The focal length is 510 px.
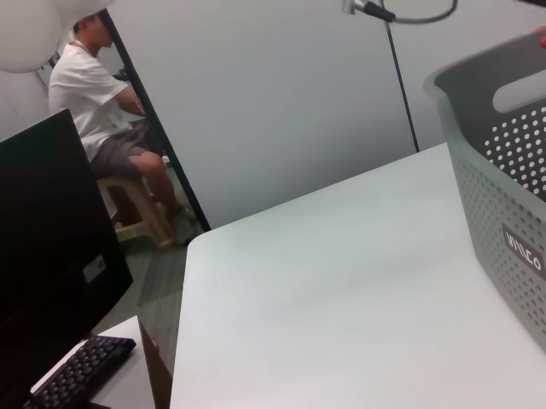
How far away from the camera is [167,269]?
2.35m

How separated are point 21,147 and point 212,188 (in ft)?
0.96

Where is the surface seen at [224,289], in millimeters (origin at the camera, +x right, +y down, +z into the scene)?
(-66, 102, 645)

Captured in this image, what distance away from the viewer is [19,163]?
2.477ft

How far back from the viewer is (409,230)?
61.3 cm

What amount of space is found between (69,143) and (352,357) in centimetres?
60.2

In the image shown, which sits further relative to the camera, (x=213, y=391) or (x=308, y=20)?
(x=308, y=20)

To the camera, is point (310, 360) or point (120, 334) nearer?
point (310, 360)

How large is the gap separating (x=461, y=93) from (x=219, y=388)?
36.0cm

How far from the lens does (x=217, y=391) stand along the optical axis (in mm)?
494

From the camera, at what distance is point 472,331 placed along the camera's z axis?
44.6 centimetres

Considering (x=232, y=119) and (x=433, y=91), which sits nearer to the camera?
(x=433, y=91)

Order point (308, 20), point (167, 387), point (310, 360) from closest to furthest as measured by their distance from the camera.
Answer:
point (310, 360), point (308, 20), point (167, 387)

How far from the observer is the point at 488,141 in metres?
0.51

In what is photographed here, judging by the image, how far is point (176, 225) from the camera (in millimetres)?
2661

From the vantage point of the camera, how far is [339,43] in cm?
79.9

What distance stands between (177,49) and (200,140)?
143mm

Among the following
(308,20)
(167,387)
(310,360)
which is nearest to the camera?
(310,360)

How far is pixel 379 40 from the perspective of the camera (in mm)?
801

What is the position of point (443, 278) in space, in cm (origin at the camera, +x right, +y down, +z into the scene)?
(16.5, 7.0, 51.8)

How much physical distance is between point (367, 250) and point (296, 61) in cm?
34.7

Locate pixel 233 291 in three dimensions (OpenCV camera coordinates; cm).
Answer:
(-5.5, 10.3, 63.3)

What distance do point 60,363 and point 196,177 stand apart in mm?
432
